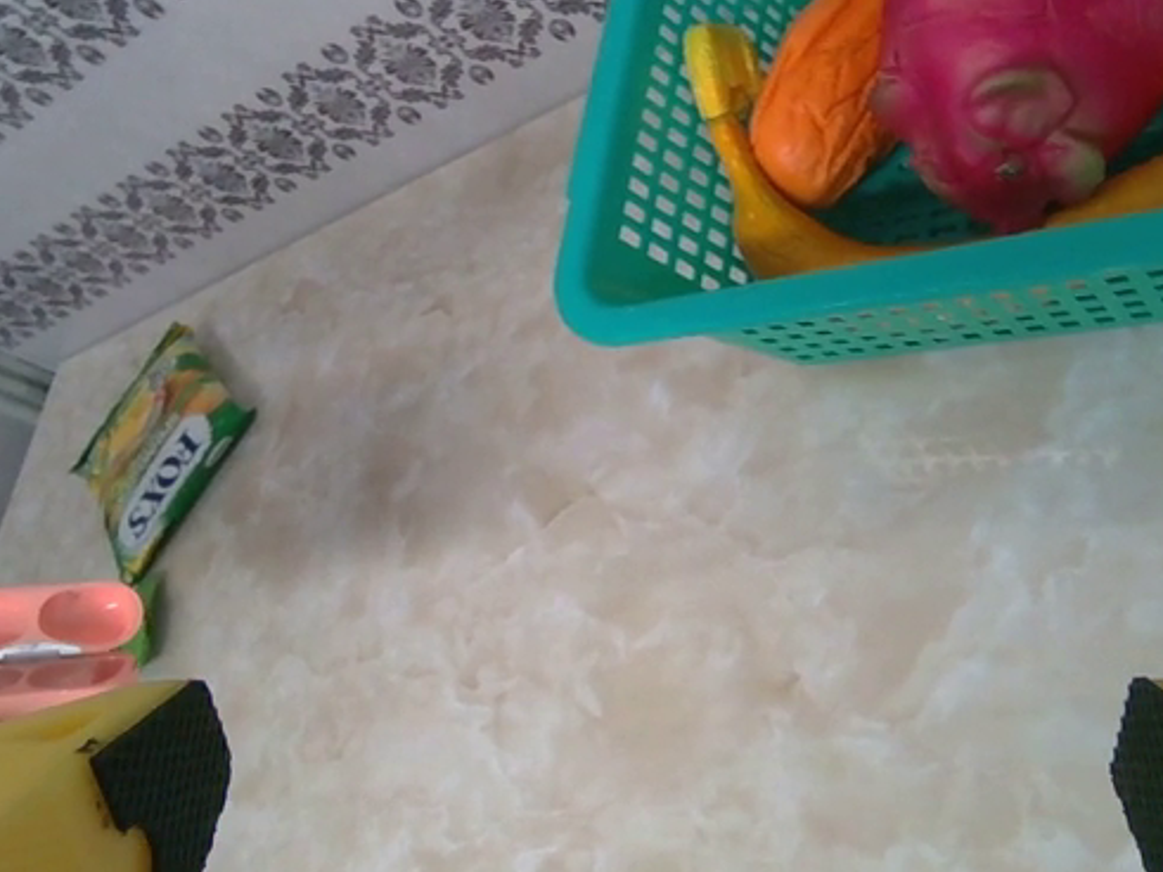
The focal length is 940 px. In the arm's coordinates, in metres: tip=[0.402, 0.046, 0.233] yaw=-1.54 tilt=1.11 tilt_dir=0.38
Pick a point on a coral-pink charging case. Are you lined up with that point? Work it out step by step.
Coral-pink charging case: pixel (17, 650)
Where the gripper would land if it went straight down: (1131, 855)
Gap right in the image ≈ -0.277 m
Gap up in the image ≈ 0.059 m
Image right, in the arm's axes = (cos(yaw), sin(yaw)) = (cos(-1.54), sin(-1.54)) = (0.031, -1.000)
Image up, in the arm's axes = (-sin(yaw), cos(yaw)) = (1.000, 0.031)
Move = gap right × image right + gap up × image up = -0.277 × (0.031, -1.000) + 0.059 × (1.000, 0.031) = (0.050, 0.279) m
Goal = tip + move = (0.402, 0.046) + (0.050, 0.279) = (0.452, 0.325) m
Length of the move = √(0.050² + 0.279²) = 0.283 m
Lined up (within 0.02 m)? 0.283 ≥ 0.02, so no
